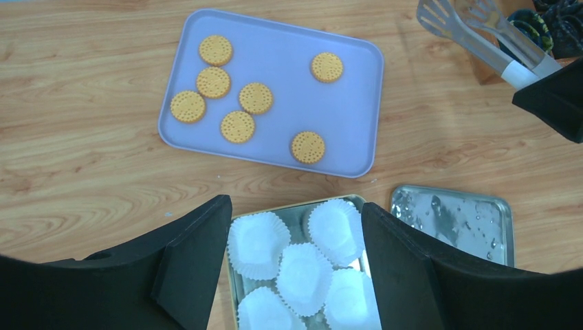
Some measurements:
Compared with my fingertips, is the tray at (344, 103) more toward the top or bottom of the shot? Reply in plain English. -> The tray at (344, 103) is closer to the top edge than the fingertips.
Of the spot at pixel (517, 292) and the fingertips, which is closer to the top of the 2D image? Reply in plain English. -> The fingertips are closer to the top edge than the spot at pixel (517, 292).
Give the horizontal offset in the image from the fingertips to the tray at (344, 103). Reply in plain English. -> Best guess: 0.067 m right.
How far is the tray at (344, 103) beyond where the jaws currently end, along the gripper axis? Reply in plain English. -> About 0.284 m, forward only.
